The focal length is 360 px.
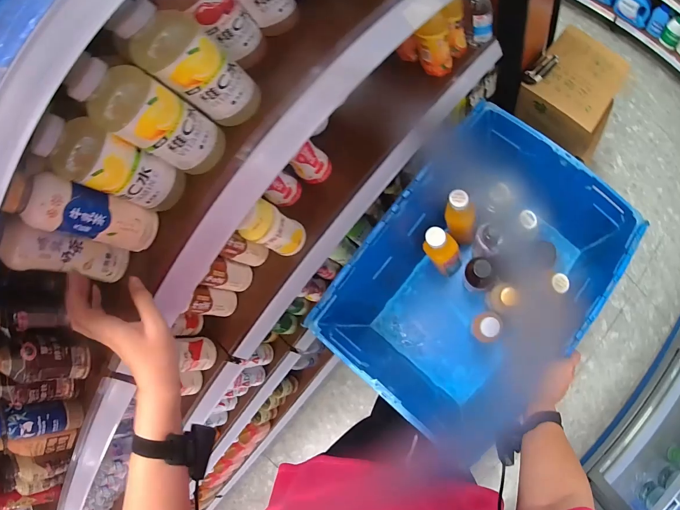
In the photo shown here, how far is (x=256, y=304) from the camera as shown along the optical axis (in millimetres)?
695

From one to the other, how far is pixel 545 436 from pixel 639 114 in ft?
5.48

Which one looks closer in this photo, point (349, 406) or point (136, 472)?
point (136, 472)

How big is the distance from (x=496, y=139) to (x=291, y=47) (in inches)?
19.98

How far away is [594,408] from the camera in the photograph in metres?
1.03

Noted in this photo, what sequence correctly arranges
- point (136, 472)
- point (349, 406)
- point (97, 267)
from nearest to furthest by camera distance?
point (136, 472) < point (97, 267) < point (349, 406)

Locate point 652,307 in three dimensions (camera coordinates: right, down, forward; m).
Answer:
(1.270, 0.139, 1.042)

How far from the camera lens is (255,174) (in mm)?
391

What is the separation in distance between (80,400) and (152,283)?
0.25 meters

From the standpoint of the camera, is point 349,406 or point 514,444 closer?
point 514,444

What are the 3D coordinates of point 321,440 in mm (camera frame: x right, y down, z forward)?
(-80, 801, 1414)

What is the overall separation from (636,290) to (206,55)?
1578 millimetres

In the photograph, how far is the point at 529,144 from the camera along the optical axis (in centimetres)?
64.9

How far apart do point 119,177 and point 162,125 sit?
6.9 centimetres

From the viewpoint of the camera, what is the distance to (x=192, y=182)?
406 millimetres

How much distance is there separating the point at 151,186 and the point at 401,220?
47.1 centimetres

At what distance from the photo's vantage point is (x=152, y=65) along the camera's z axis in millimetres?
266

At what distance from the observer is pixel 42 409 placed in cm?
35.3

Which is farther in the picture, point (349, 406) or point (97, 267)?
point (349, 406)

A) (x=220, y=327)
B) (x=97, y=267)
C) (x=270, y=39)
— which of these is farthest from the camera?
(x=220, y=327)

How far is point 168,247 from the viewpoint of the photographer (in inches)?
15.70

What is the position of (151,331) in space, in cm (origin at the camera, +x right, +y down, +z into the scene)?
(-19.4, 7.2, 32.8)

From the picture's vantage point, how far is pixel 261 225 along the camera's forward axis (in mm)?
552
